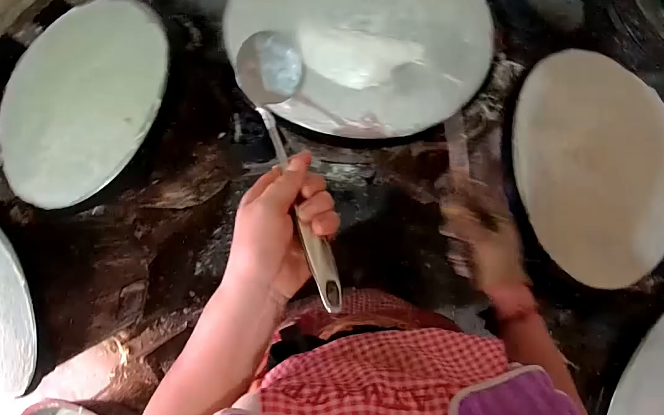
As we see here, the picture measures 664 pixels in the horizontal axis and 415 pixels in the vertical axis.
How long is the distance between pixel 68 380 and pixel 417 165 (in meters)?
1.737

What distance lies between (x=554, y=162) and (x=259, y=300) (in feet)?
1.462

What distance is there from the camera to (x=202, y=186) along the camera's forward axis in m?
0.843

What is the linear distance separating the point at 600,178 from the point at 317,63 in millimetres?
441

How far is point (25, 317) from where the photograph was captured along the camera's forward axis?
0.480 meters

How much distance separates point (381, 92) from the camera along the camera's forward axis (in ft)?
1.562

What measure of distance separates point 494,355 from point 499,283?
0.363 feet

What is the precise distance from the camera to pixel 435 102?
476mm

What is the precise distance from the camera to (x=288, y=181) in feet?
1.020

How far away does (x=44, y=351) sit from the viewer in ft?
1.761

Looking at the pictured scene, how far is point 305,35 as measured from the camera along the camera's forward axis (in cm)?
47.5

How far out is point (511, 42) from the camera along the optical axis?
124.9 centimetres

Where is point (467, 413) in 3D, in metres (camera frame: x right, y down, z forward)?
(0.098, 0.142, 0.225)

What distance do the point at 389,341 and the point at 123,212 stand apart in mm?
858

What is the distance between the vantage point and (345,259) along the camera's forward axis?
4.025 ft

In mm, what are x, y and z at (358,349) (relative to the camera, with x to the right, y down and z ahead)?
(26, 136, 347)

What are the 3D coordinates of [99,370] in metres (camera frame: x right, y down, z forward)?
(-1.002, 0.671, 1.290)
